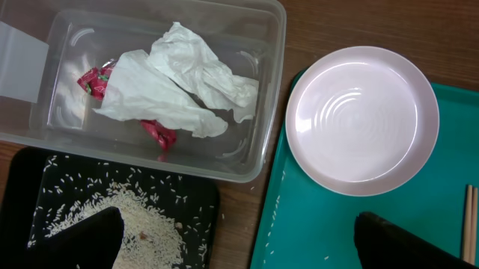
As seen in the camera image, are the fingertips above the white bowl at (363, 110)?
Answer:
no
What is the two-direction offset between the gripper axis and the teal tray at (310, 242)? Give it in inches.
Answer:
right by 3.7 inches / down by 7.7 inches
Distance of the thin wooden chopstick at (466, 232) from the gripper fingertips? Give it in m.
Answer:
0.374 metres
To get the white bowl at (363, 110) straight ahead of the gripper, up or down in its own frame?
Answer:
down
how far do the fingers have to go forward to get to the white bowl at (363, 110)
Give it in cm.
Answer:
23.3 centimetres
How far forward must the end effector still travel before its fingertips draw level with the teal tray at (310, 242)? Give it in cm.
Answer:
15.5 centimetres
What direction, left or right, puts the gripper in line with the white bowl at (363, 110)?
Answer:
right
